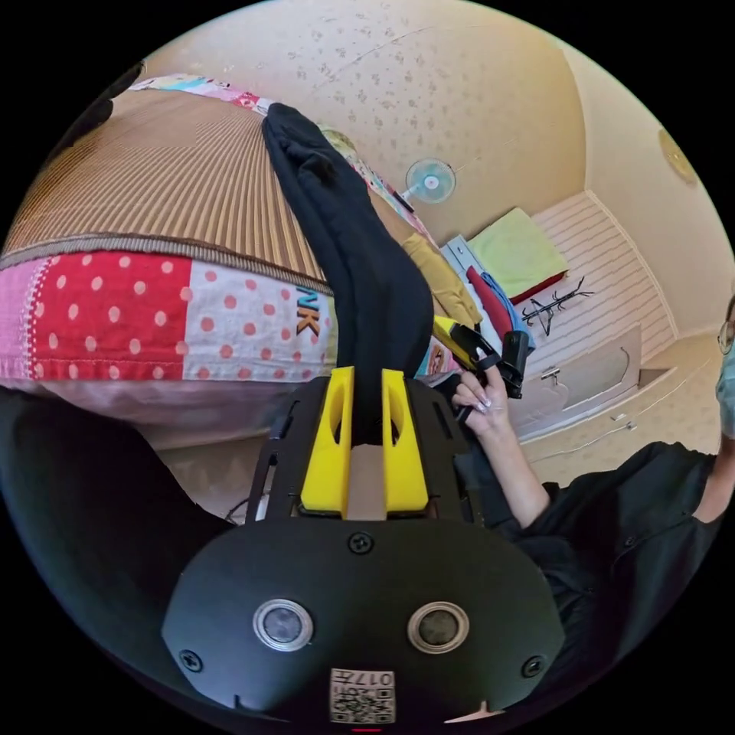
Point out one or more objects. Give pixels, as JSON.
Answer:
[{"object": "bed", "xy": [114, 321]}, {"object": "black long pants", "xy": [367, 260]}, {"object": "quilt", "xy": [253, 321]}, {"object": "standing fan", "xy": [429, 182]}, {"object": "small sticker", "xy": [362, 695]}]

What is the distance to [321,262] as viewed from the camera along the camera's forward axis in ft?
0.77
